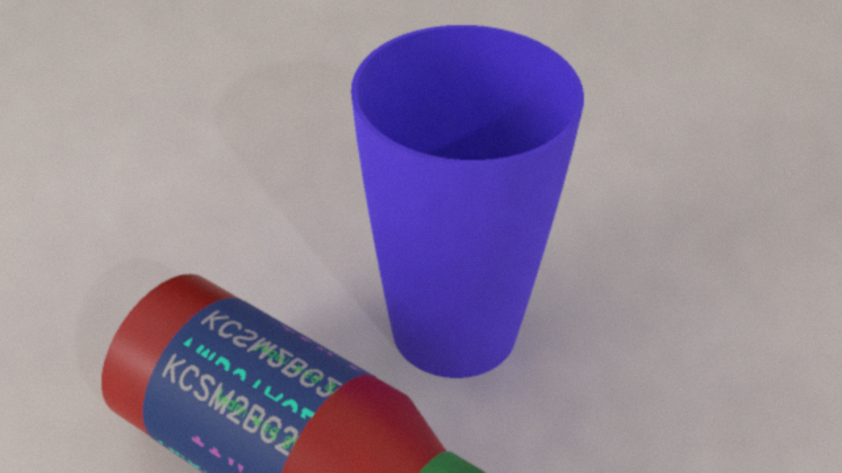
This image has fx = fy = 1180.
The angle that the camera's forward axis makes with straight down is 47 deg.
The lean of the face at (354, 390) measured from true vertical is 74 deg.
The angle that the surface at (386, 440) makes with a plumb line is 67 deg.
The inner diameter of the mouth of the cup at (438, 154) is 2.2 in.
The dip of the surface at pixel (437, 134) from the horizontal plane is 84 deg.
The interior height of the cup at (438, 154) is 3.2 in.
